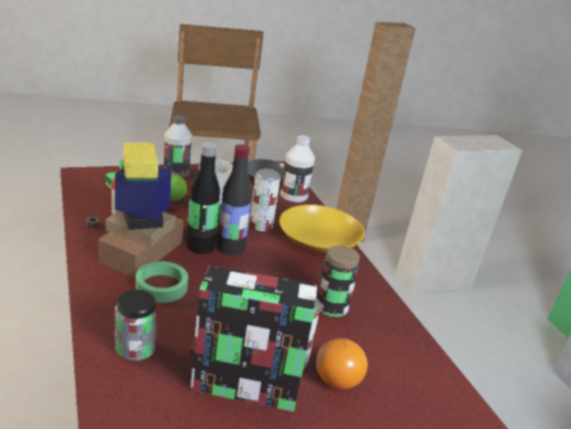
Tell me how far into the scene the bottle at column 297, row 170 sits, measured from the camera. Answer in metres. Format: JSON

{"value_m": 1.451}

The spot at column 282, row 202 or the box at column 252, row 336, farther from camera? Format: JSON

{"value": "spot at column 282, row 202"}

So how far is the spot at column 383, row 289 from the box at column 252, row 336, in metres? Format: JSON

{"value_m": 0.449}

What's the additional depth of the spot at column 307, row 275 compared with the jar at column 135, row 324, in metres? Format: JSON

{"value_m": 0.325}

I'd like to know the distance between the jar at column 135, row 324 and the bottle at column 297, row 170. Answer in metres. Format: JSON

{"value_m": 0.675}

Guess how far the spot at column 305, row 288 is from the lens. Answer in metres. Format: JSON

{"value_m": 0.846}

